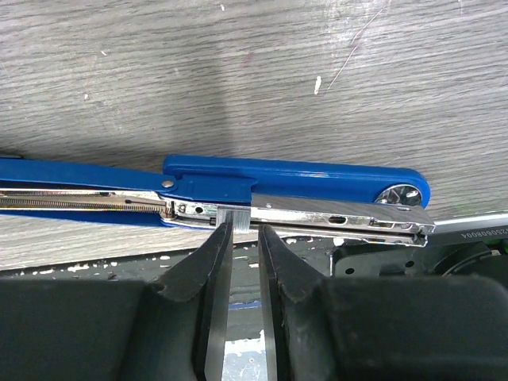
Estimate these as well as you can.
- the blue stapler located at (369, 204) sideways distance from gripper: right: 66 millimeters
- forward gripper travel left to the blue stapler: 20 millimeters
